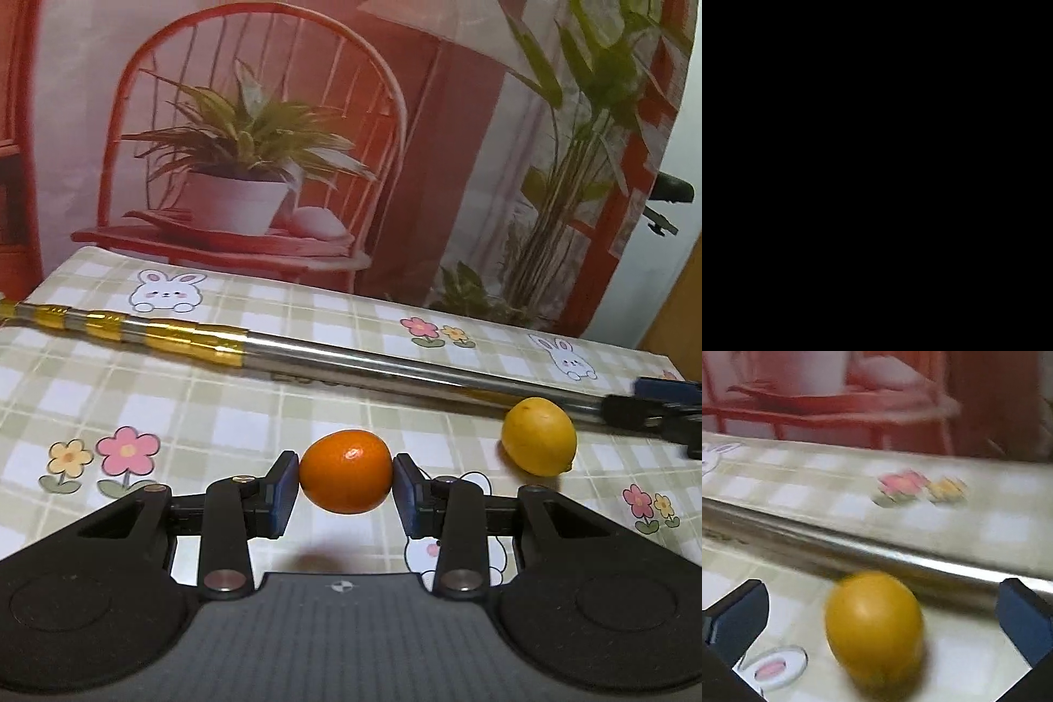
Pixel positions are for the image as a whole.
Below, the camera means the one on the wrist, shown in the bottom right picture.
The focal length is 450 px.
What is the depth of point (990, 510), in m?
0.366
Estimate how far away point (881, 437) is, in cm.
69.6
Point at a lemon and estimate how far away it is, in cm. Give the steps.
Pixel: (873, 629)
Edge pixels: (825, 629), (923, 629)
Size in pixels = 923 - 825 = 98 px
Real size: about 5.4 cm
Depth = focal length * real size / size in pixels = 450 * 5.4 / 98 = 24.8 cm
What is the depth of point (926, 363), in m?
0.603
